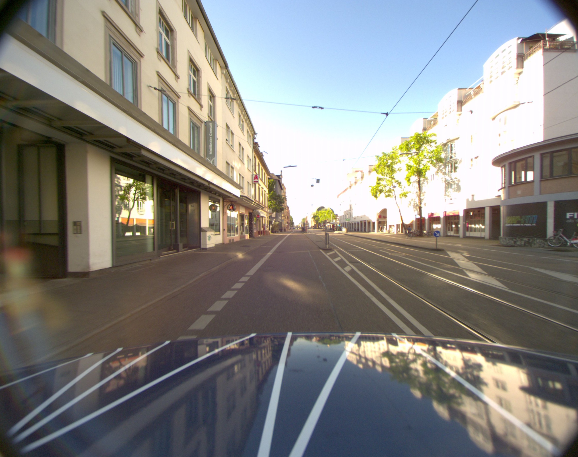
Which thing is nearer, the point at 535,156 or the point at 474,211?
the point at 535,156

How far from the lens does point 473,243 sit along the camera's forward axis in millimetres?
19118

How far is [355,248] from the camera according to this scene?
49.7 feet

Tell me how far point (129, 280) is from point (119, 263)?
2.97ft

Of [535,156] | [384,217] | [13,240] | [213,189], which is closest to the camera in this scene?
[13,240]

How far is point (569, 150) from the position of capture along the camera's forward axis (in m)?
11.9

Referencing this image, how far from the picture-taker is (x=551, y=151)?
41.0ft

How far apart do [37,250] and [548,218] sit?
23.9m

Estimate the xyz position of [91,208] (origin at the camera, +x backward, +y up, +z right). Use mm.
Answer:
(-5530, 608, -5416)

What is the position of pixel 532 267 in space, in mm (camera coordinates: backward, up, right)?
(-8206, -1496, 9808)

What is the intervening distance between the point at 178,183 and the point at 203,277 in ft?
17.3

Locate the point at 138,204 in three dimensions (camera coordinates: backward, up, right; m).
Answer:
(-15.02, 1.98, -11.24)

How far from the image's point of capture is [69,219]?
5.38 meters

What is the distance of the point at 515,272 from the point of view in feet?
23.8

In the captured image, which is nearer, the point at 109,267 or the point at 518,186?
the point at 109,267

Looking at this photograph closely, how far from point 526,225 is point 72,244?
23112mm

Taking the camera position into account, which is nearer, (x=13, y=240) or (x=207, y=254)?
(x=13, y=240)

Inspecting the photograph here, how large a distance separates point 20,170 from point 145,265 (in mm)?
4025

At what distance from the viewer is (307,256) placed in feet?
37.3

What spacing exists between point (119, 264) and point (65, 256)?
1215 mm

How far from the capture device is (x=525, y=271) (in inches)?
294

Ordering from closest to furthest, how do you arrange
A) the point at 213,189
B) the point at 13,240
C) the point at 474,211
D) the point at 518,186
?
1. the point at 13,240
2. the point at 213,189
3. the point at 518,186
4. the point at 474,211

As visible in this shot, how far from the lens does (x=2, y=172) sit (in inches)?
217
